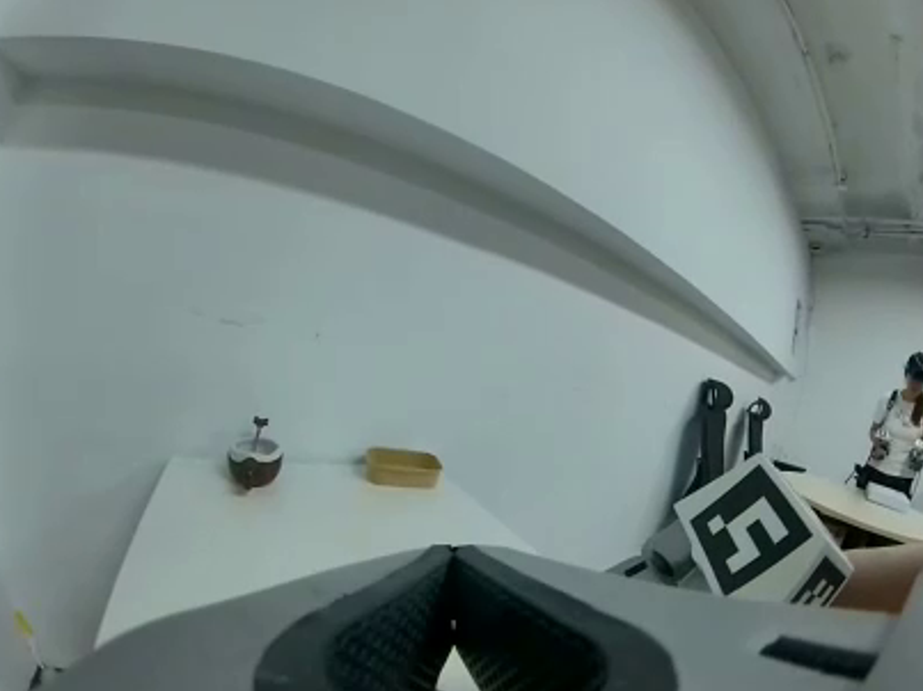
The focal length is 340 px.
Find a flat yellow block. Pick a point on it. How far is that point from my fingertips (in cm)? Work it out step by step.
Where the fingertips would meet: pixel (474, 536), depth ≈ 11.0 cm
Flat yellow block: pixel (401, 470), depth ≈ 73.9 cm
Ahead = object depth − fingertip depth = 73.9 − 11.0 = 62.9 cm
Right of the fingertips ≈ -11.5 cm
Down from the fingertips ≈ 15.0 cm
Straight-line distance = √(ahead² + right² + down²) = √(62.9² + (-11.5)² + 15.0²) = 65.7 cm
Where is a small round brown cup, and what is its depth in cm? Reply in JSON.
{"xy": [257, 461], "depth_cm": 56.7}
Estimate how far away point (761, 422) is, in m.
2.32
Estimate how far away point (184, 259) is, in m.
0.57
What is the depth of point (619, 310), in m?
1.25
